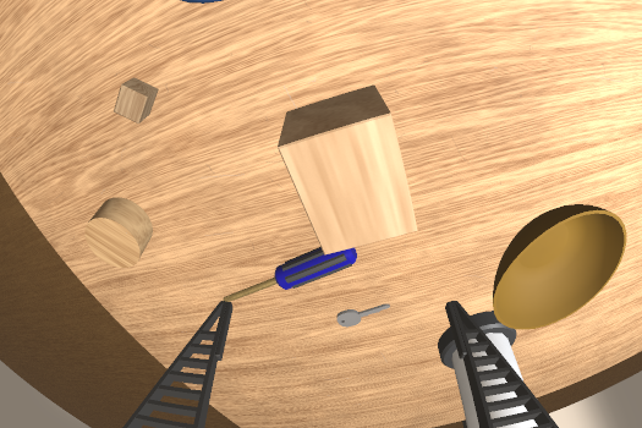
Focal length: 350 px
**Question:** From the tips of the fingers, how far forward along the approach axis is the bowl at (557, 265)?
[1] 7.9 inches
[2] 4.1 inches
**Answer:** [2] 4.1 inches

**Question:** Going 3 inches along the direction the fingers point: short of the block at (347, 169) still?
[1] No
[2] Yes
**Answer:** [1] No

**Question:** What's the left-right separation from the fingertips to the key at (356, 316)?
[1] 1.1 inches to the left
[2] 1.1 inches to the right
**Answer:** [2] 1.1 inches to the right

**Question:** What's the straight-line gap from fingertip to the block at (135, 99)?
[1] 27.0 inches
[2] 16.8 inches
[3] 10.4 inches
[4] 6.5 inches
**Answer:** [4] 6.5 inches

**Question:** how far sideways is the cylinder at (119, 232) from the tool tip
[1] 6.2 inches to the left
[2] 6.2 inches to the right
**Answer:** [1] 6.2 inches to the left

